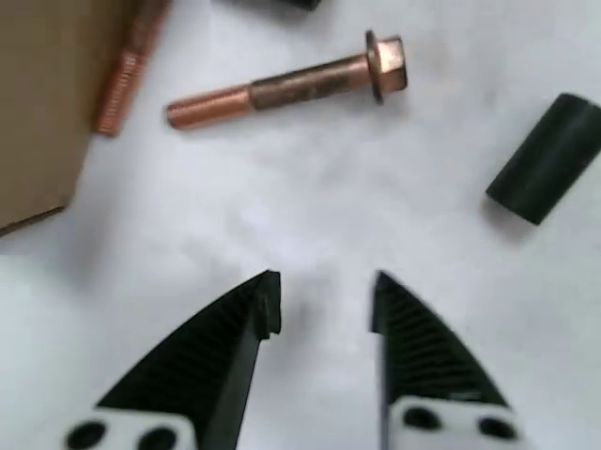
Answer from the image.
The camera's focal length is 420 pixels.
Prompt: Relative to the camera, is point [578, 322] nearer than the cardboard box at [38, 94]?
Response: no

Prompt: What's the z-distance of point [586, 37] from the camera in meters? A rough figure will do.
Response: 0.12

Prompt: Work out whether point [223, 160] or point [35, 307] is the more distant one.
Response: point [35, 307]

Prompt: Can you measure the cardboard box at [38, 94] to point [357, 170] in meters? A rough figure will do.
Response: 0.10

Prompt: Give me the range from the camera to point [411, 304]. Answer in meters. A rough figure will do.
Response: 0.11

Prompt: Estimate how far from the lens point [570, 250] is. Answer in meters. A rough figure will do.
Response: 0.14

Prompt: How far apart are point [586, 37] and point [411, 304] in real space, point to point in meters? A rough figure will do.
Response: 0.09

